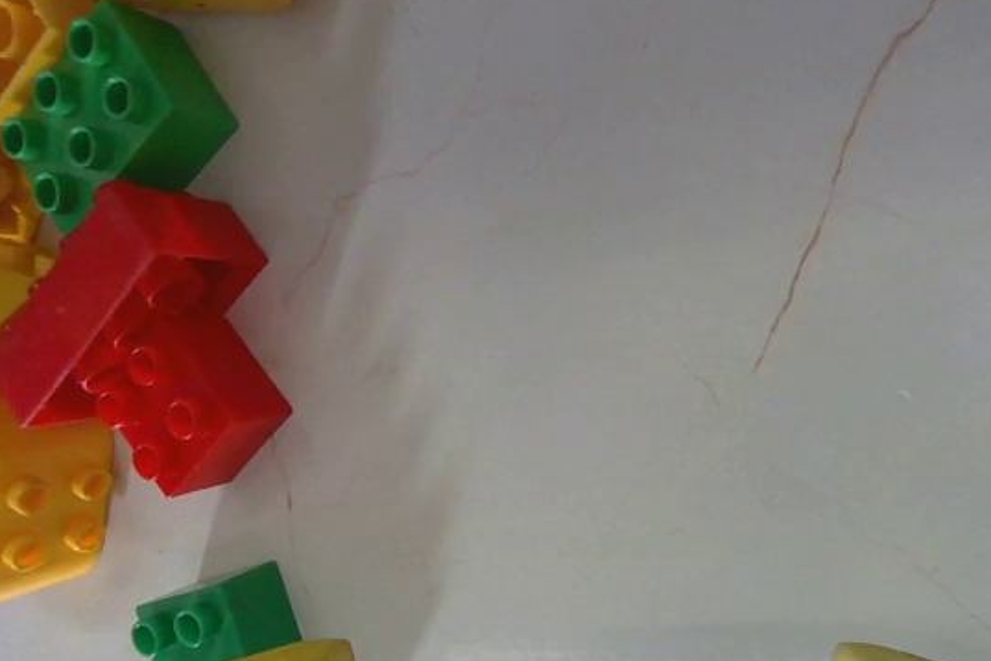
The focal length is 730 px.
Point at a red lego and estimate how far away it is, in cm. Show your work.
Location: (187, 394)
Endpoints: (135, 332), (238, 471)
Apparent span = √((238 − 135)² + (471 − 332)²) = 173 px
Physical span ≈ 4.1 cm
Depth = focal length × physical span / apparent span = 730 × 4.1 / 173 = 17.3 cm
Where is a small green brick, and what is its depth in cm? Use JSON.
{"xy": [207, 624], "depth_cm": 17.1}
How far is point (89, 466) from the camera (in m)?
0.20
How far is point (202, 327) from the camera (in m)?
0.17
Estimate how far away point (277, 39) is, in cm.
16.9
